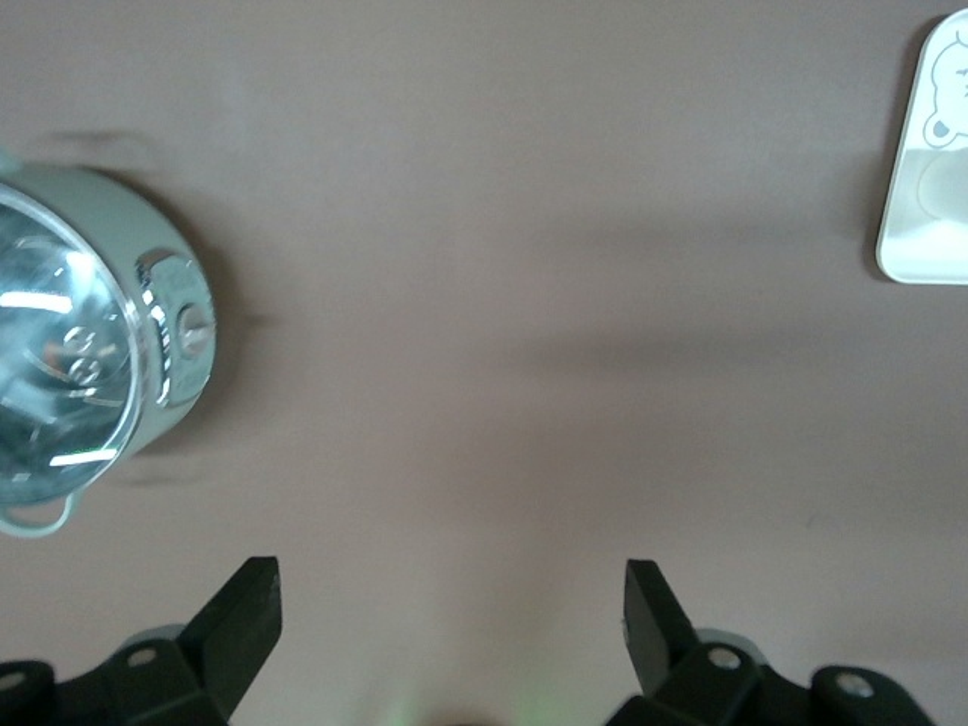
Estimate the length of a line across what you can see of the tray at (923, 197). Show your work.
True size: about 19.9 cm
Opposite edges: (921, 47), (921, 285)
Size in pixels = 285 - 47 = 238 px
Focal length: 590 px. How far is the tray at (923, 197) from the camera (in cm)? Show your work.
Depth = focal length * true size / size in pixels = 590 * 19.9 / 238 = 49.3 cm
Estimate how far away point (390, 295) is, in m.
0.533
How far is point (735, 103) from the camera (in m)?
0.494
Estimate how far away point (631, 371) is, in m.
0.561
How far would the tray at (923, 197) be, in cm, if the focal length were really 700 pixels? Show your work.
Depth = focal length * true size / size in pixels = 700 * 19.9 / 238 = 58.5 cm
